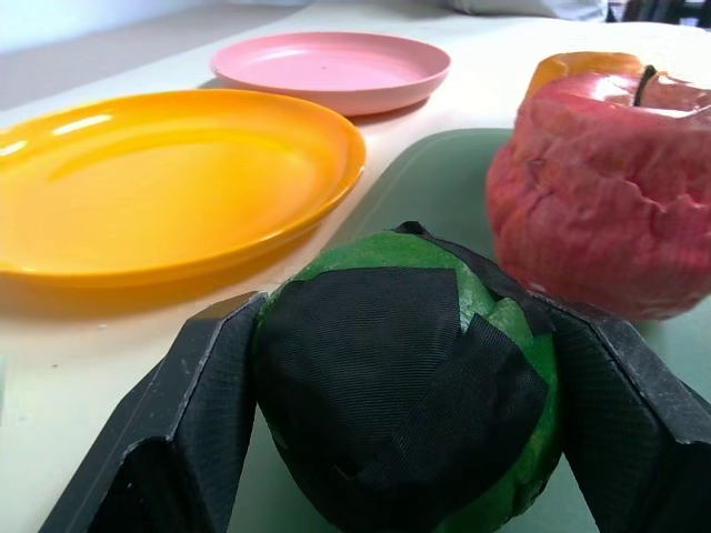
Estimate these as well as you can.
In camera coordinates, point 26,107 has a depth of 13.5 in.
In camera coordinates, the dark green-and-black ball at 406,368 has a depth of 2.7 in.
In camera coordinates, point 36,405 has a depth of 4.9 in.
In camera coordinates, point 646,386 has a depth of 2.5 in.
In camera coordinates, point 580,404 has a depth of 3.0 in.
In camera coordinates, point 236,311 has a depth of 3.2 in.
